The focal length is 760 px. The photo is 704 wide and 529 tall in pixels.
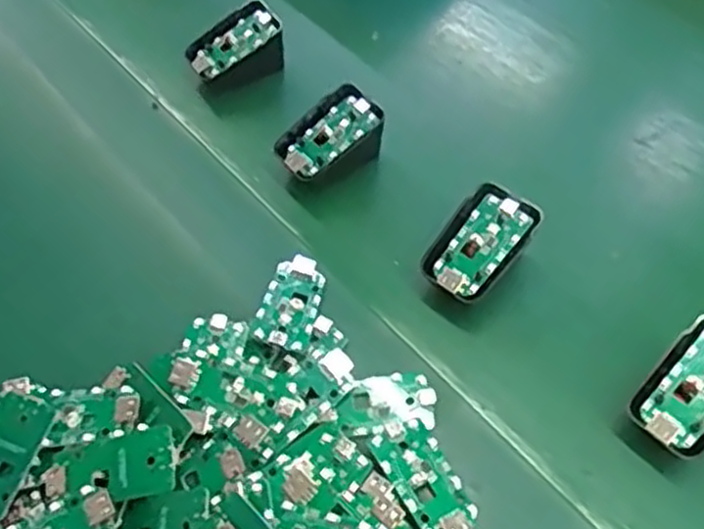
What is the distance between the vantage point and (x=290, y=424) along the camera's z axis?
1.251 feet

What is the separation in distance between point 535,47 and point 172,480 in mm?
415

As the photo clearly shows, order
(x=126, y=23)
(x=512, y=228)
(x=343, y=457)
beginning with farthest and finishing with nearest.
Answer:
(x=126, y=23) > (x=512, y=228) > (x=343, y=457)

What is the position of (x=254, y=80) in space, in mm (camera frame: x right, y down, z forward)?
(-72, -134, 553)

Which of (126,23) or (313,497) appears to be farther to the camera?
(126,23)

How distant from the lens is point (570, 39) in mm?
591

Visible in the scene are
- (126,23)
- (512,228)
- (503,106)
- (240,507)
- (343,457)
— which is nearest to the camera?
(240,507)

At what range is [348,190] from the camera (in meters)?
0.493

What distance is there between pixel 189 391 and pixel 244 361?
3.2cm

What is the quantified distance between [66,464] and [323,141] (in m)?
0.245

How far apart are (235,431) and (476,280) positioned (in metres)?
0.156

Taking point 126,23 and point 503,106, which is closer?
point 503,106

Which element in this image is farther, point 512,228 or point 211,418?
point 512,228

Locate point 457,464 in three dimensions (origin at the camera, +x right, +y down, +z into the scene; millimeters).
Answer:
(53, 100, 375)

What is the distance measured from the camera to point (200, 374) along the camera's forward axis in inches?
15.18

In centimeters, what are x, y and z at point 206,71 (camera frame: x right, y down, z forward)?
(-10.3, -13.6, 53.4)

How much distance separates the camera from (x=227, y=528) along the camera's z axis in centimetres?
32.8

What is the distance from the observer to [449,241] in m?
0.435

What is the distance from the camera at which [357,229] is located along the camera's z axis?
47.5cm

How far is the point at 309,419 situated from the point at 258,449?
3.1 cm

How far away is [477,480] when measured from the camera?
0.371 meters

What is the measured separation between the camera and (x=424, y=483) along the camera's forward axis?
1.198ft

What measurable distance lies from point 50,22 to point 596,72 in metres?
0.426
